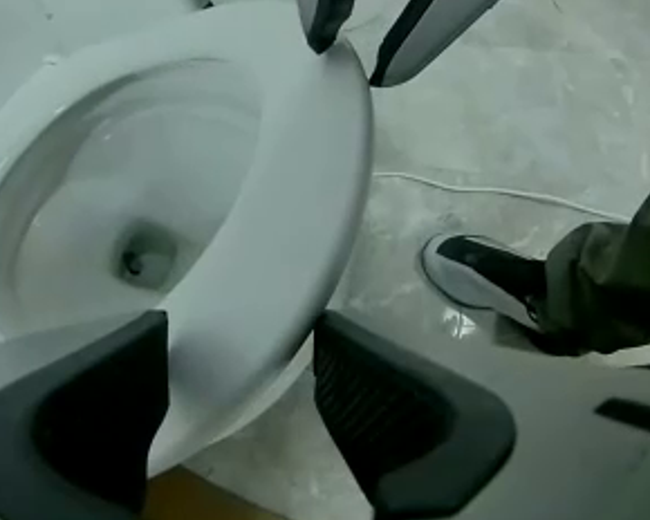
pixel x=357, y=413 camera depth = 0.086 metres
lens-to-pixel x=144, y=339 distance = 0.076 metres
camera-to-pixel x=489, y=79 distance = 0.728 metres
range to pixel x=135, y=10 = 0.613 metres
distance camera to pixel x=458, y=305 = 0.587 metres
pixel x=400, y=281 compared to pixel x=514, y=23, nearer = Pixel x=400, y=281
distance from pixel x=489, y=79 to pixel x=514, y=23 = 0.276 metres
